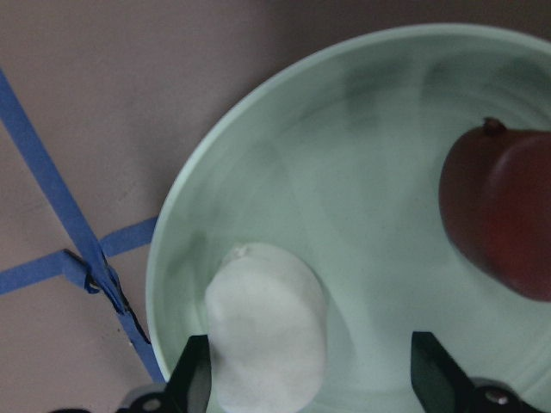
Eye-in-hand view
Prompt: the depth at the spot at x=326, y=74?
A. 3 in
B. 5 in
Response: B. 5 in

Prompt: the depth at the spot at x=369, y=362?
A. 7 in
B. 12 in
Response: A. 7 in

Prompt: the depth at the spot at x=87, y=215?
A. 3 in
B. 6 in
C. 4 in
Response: B. 6 in

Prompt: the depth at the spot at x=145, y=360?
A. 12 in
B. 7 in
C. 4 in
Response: B. 7 in

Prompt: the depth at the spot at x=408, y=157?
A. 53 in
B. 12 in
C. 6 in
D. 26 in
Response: C. 6 in

